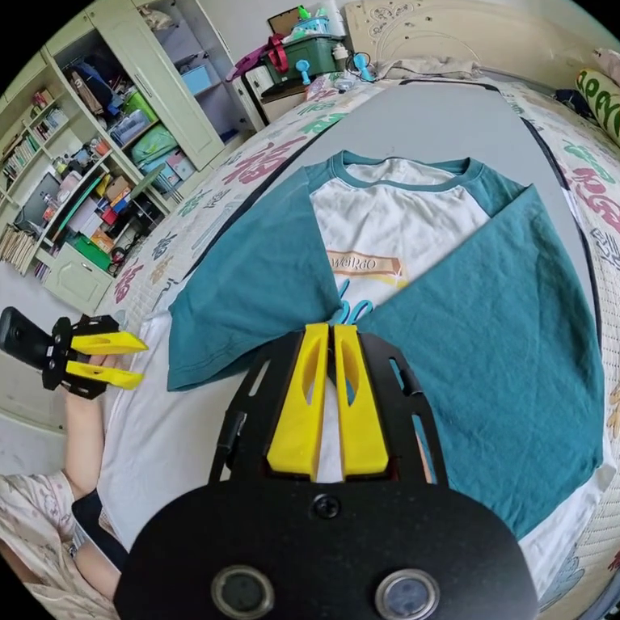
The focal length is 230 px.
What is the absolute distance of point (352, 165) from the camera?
0.986 feet

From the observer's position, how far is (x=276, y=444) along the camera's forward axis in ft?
0.203

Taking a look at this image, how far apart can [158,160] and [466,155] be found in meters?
2.340

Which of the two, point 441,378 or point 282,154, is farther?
point 282,154

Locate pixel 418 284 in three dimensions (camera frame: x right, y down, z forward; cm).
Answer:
(8.5, -2.1, 16.9)

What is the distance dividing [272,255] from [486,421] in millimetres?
240

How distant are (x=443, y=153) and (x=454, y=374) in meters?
0.317

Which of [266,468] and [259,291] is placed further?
[259,291]

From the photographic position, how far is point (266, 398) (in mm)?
78

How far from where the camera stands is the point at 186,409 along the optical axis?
19.7 cm

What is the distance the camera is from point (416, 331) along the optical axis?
0.490 feet

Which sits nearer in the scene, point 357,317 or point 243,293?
point 357,317

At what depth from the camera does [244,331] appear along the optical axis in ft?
0.699

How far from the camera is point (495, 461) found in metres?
0.086

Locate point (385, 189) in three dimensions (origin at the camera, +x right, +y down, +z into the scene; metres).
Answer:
(0.085, -0.143, 0.242)

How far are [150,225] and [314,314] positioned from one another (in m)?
2.149

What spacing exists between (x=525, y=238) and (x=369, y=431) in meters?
0.219

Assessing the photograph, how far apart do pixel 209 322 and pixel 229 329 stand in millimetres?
31

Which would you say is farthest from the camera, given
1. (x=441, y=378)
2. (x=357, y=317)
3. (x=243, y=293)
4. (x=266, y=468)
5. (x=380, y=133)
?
(x=380, y=133)

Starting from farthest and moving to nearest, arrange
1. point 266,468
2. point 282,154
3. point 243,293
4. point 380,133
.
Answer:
point 282,154, point 380,133, point 243,293, point 266,468

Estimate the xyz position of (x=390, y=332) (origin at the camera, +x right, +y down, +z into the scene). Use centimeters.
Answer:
(5.7, 1.6, 15.7)

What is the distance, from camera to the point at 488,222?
0.547ft

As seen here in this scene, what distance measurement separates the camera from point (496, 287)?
5.51 inches
